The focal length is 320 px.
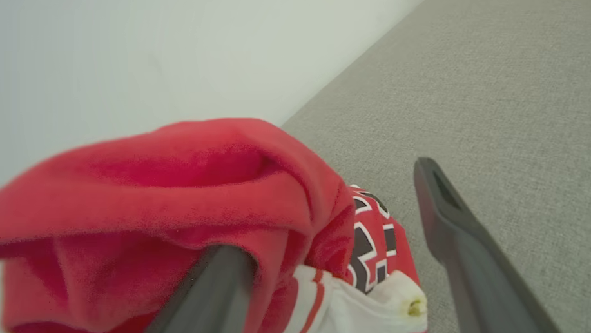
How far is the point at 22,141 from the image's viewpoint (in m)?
0.34

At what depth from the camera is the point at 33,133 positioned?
0.34 meters

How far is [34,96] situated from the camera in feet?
1.07

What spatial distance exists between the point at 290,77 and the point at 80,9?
269 mm

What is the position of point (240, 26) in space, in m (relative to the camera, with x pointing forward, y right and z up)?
(0.427, -0.071, 0.185)

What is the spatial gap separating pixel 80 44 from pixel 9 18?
5.6cm

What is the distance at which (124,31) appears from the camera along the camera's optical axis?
13.81 inches

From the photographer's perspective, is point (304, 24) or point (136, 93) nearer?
point (136, 93)

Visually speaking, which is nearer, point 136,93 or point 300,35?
point 136,93

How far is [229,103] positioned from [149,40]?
124 millimetres

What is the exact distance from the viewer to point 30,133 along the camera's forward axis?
1.105 ft

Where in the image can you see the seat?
(566,88)

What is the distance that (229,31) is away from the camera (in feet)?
1.38

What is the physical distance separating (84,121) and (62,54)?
2.69 inches

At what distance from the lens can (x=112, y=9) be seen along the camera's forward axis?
33.7 cm

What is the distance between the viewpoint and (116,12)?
1.116 feet

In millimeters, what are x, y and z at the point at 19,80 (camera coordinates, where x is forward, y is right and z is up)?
(315, -254, 79)
